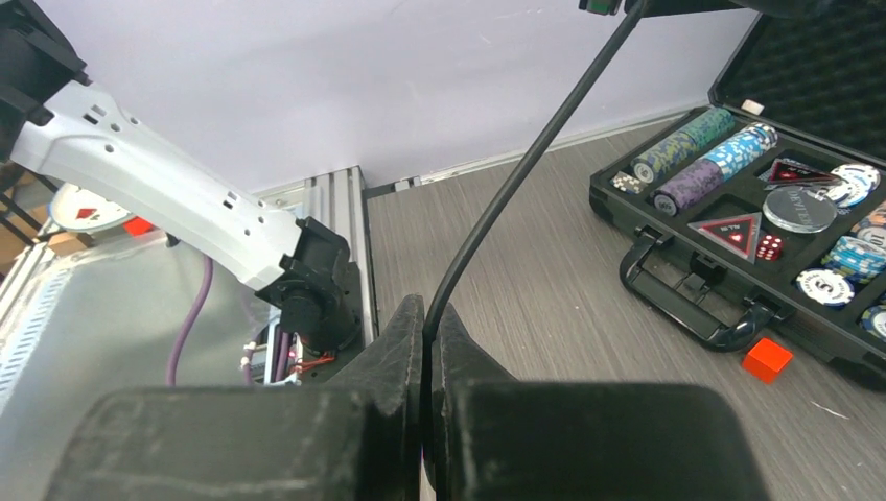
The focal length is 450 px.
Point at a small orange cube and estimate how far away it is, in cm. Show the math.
Pixel: (767, 359)
Endpoints: (755, 376), (777, 344)
Span in pixels = √((777 - 755)² + (376 - 344)²) = 39 px
Physical span ≈ 3.3 cm
Depth = focal length · physical span / span in pixels = 450 · 3.3 / 39 = 38.1 cm
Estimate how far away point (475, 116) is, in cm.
70.1
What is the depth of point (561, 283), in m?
0.51
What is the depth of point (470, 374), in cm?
8.5
